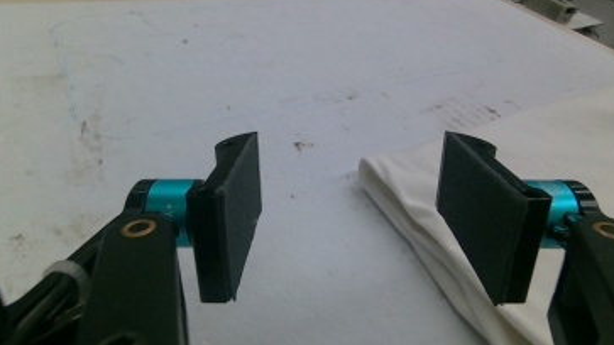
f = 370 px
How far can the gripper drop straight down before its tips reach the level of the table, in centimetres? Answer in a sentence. I'd estimate 7.9 centimetres.
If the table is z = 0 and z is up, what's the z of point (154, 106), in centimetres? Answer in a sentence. It's 0.0 centimetres up.
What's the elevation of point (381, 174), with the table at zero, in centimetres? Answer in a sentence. It's 1.8 centimetres up.
